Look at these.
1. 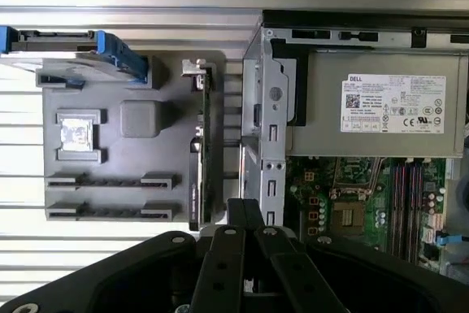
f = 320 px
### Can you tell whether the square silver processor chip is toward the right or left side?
left

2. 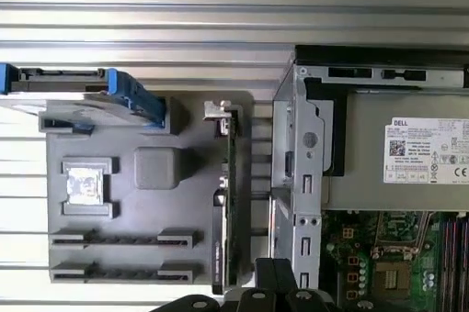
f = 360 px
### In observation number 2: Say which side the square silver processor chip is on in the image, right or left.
left

